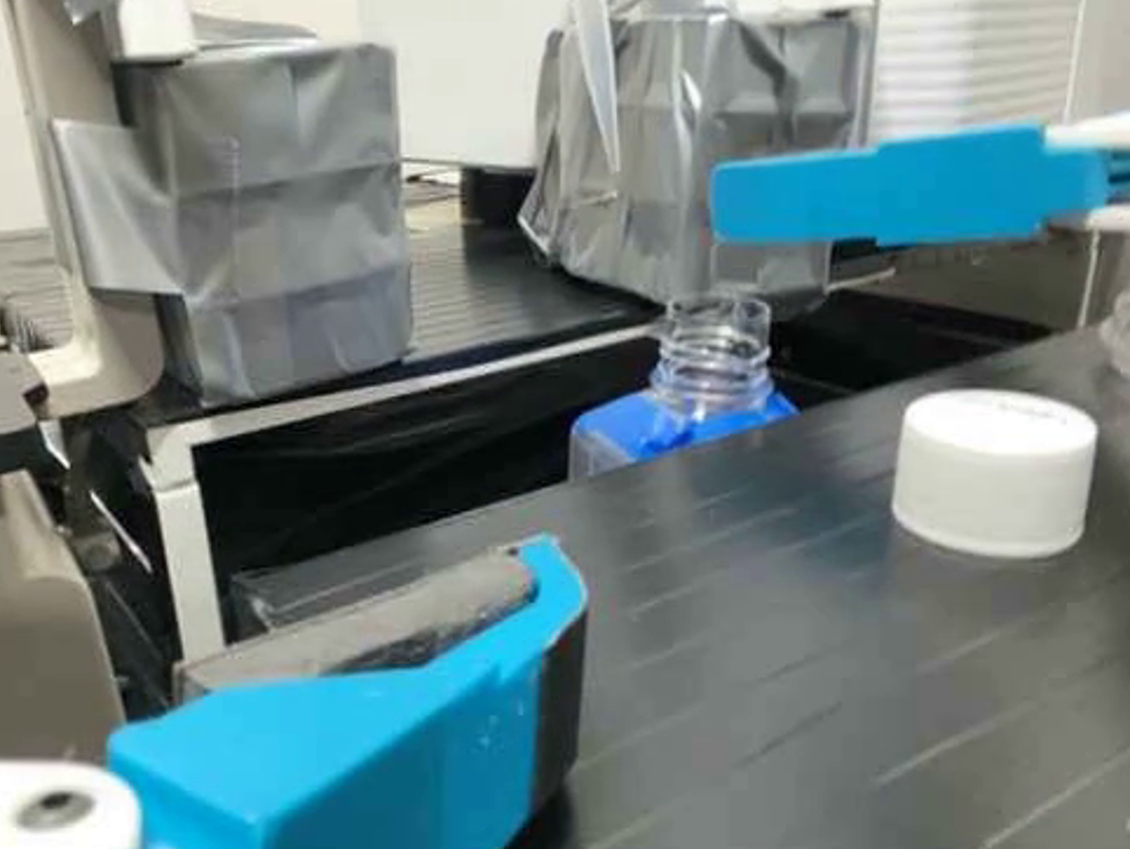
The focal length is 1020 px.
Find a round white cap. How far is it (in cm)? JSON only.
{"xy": [995, 463], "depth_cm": 21.9}
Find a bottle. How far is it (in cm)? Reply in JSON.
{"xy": [713, 388], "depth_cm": 31.9}
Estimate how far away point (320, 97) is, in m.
0.338
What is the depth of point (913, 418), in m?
0.238
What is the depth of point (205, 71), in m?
0.319
